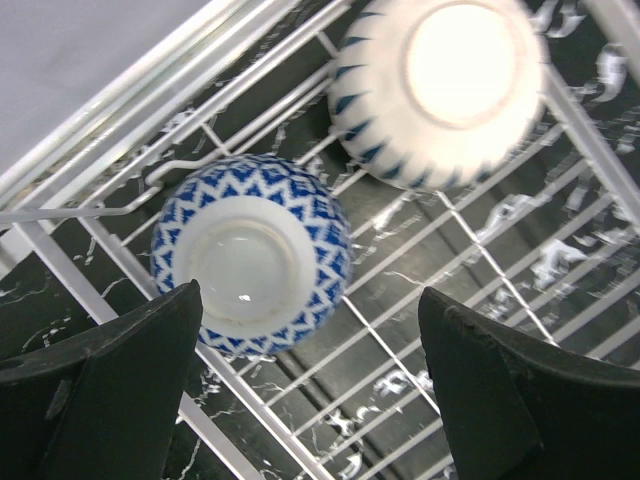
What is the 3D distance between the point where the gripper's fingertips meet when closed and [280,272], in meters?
0.04

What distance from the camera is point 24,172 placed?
26.8 centimetres

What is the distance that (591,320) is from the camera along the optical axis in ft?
0.96

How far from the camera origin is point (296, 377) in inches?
11.47

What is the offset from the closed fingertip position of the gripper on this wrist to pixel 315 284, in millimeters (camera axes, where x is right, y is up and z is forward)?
(3, -1, 43)

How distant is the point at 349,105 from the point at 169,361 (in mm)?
145

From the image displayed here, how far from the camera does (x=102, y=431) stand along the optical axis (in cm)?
8.1

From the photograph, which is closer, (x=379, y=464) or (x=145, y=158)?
(x=145, y=158)

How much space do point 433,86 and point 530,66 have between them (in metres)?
0.05

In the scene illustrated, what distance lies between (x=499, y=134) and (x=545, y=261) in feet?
0.48

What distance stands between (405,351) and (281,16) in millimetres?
252

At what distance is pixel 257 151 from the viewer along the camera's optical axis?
0.27 metres

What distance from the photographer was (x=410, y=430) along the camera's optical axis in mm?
299

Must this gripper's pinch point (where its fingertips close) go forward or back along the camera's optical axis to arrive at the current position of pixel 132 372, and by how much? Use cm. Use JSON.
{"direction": "back", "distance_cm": 5.6}

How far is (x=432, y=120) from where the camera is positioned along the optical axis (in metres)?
0.18

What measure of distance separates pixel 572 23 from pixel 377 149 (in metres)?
0.20

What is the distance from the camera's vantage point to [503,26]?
171mm

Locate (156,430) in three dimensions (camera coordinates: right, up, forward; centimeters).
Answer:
(-4.3, -5.2, 10.7)

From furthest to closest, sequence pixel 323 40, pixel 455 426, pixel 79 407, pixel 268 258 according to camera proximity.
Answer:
pixel 323 40 → pixel 268 258 → pixel 455 426 → pixel 79 407

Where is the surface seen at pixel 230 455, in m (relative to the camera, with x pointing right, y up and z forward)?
(-0.063, -0.162, 0.296)

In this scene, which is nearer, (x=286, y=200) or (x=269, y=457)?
(x=286, y=200)

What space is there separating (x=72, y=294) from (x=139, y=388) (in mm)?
214

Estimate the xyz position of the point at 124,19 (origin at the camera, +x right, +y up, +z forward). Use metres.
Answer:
(-0.112, 0.133, 0.231)

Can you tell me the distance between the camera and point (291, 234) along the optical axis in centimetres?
18.1

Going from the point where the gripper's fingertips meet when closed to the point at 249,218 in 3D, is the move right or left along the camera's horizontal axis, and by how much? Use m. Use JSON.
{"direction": "left", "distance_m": 0.027}

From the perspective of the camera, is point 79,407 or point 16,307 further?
point 16,307

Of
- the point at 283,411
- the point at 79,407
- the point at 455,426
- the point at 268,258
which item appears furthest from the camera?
the point at 283,411
